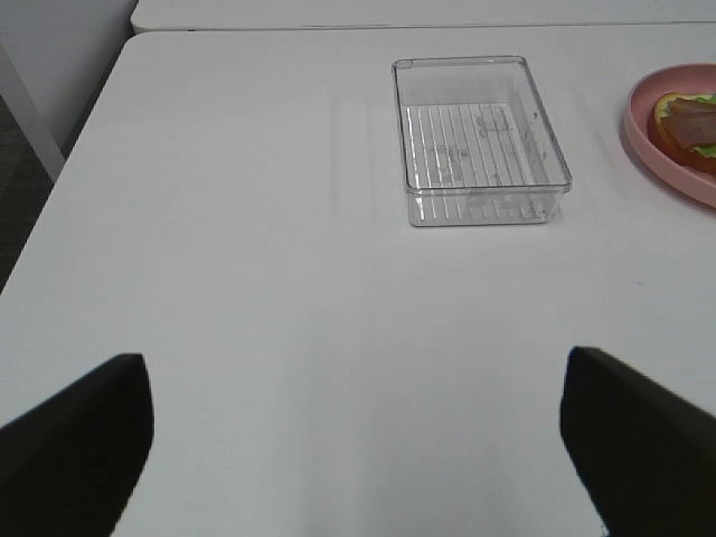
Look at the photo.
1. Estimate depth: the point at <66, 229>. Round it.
48 cm
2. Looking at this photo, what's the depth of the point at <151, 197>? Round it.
50 cm
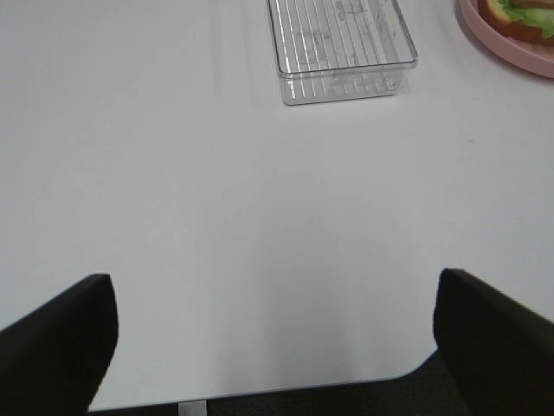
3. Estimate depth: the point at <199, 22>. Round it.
49 cm
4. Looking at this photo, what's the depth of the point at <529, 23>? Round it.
46 cm
